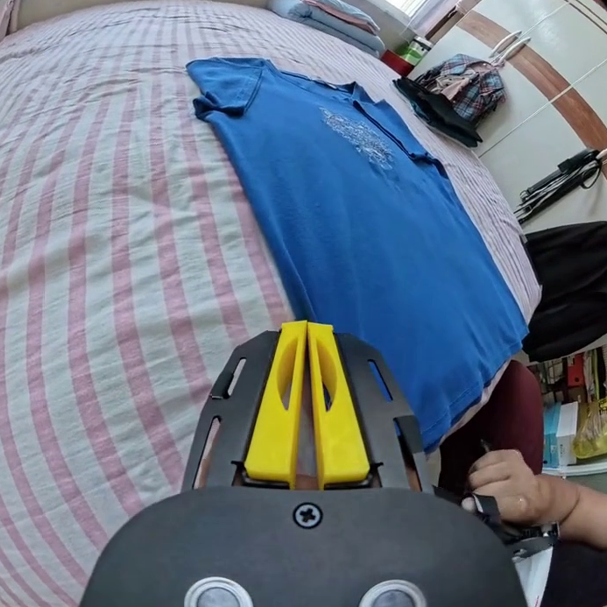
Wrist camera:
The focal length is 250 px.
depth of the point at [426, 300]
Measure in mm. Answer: Around 332 mm.
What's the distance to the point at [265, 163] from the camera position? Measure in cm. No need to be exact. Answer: Around 30 cm.
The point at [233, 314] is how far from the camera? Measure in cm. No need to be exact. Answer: Around 21 cm.
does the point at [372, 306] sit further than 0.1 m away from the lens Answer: Yes.
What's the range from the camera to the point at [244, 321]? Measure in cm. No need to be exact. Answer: Around 21 cm.
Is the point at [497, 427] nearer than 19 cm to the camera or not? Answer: No.
